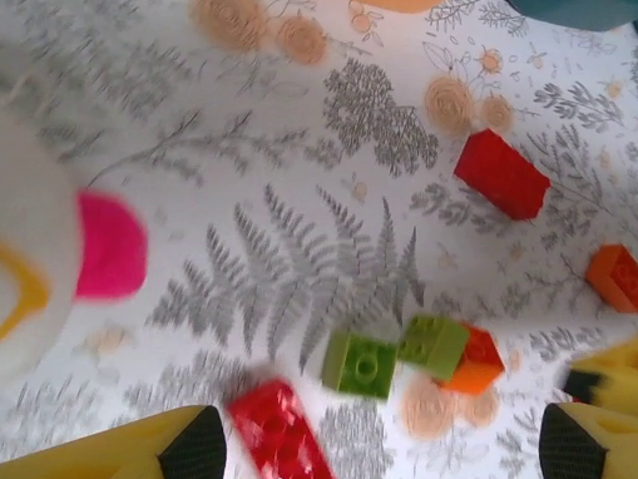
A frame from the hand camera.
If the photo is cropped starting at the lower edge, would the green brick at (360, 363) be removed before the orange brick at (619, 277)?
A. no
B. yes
B.
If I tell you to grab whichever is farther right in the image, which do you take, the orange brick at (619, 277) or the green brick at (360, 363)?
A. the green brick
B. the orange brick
B.
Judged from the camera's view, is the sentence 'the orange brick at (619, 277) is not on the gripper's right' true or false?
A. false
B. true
A.
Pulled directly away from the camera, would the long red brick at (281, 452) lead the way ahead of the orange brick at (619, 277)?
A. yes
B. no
B.
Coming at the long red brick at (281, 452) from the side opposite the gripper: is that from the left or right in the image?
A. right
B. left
B.
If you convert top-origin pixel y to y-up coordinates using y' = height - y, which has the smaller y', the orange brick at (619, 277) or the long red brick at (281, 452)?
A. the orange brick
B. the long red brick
B.
